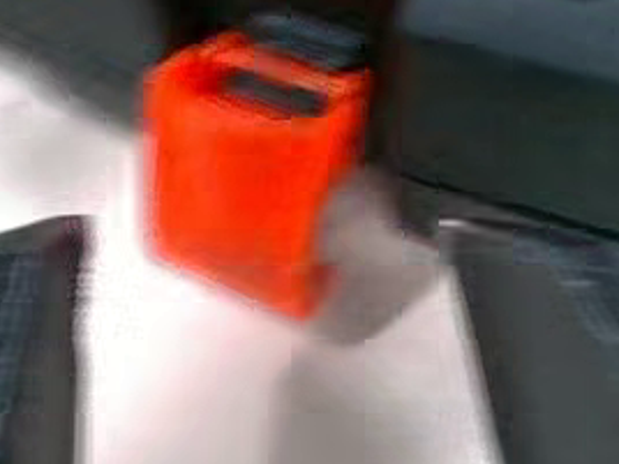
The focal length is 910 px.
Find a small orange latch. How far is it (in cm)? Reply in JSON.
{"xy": [255, 130], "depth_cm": 12.5}
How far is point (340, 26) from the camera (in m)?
0.130
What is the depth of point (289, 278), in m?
0.134
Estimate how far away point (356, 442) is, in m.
0.132
